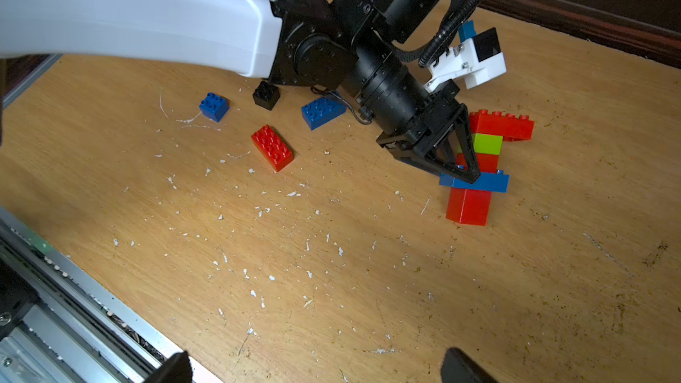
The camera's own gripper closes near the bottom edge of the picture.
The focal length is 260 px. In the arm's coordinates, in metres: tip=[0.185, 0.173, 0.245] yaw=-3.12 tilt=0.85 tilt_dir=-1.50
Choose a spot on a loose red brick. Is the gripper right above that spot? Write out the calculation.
Loose red brick: at (272, 147)
Spot straight below the gripper: (321, 339)
Gap right in the image ≈ -0.071 m
Gap up in the image ≈ 0.241 m
Image right, in the arm's axes = (cos(yaw), sin(yaw)) = (cos(-3.12), sin(-3.12)) = (-1.000, -0.022)
Image up, in the arm's axes = (-sin(yaw), cos(yaw)) = (0.022, -1.000)
Move = gap right × image right + gap up × image up = -0.071 × (-1.000, -0.022) + 0.241 × (0.022, -1.000) = (0.076, -0.239) m
New position = tip + move = (0.185, 0.173) + (0.076, -0.239) = (0.261, -0.066) m
Distance to move = √(0.076² + (-0.239)²) = 0.251 m
Lined up (within 0.02 m)? 0.251 ≥ 0.02, so no
